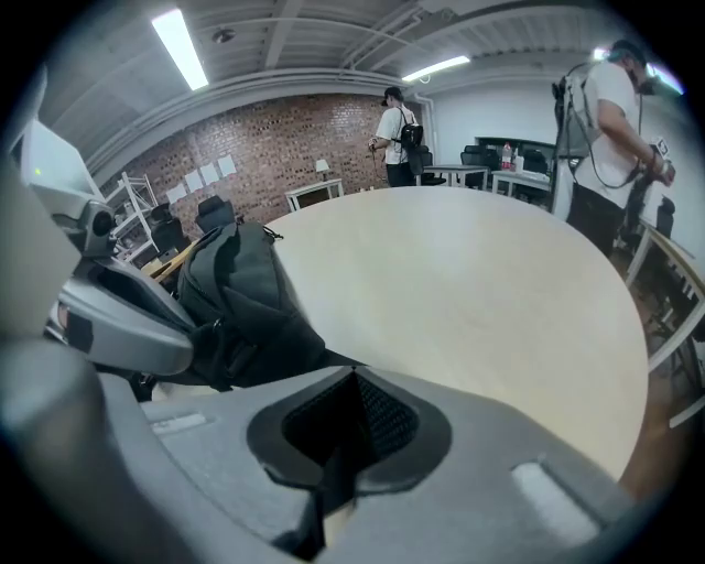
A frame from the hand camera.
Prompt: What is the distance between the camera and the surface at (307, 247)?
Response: 0.33 m

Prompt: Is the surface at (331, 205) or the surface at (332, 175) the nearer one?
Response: The surface at (331, 205)

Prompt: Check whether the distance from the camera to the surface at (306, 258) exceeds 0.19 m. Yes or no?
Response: Yes

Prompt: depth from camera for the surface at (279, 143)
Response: 2.06 m

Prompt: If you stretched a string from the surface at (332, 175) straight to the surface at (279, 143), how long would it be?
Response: 1.08 m

